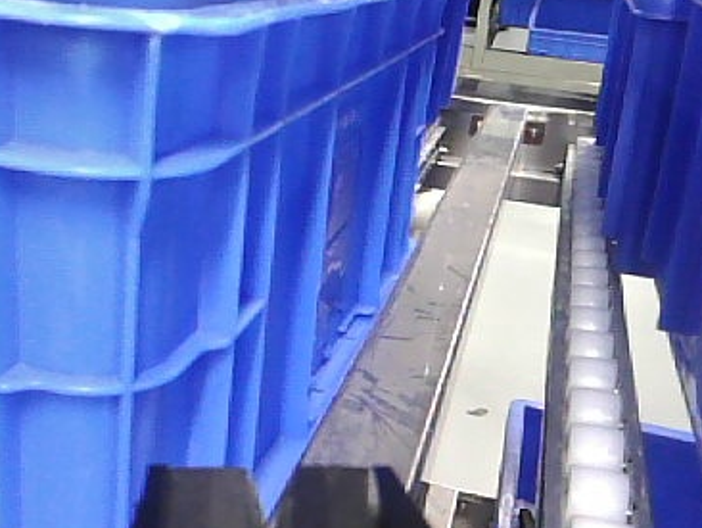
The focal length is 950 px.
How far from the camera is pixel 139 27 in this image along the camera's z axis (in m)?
0.172

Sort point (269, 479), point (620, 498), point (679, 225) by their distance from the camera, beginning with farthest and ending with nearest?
1. point (679, 225)
2. point (620, 498)
3. point (269, 479)

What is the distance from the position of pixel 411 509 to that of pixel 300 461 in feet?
0.806

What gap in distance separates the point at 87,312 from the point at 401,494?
115 millimetres

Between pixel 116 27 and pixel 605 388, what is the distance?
0.357 metres

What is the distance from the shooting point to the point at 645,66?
0.584 metres

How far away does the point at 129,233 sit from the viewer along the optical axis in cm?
19.4

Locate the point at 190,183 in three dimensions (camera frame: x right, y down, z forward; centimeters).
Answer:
(-3.6, -1.8, 20.8)

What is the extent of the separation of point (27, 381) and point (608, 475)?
262mm

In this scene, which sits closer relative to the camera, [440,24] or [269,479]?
[269,479]

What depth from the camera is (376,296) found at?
49.2 centimetres

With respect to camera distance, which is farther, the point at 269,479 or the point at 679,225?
the point at 679,225

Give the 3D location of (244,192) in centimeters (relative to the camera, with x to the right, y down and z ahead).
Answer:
(-2.6, -1.8, 23.4)

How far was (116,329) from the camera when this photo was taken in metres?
0.203

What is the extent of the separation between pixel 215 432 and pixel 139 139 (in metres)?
0.097

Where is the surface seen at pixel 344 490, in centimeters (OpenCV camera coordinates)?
(-0.1, 2.5, 10.6)

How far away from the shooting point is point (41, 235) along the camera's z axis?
19.5 centimetres

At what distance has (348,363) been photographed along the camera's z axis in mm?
427

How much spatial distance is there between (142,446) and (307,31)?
0.119 m

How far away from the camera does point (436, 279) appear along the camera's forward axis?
50.8cm

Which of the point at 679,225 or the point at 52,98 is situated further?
the point at 679,225

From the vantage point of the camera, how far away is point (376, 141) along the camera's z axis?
430 millimetres

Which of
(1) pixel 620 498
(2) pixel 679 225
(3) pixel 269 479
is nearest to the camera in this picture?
(3) pixel 269 479
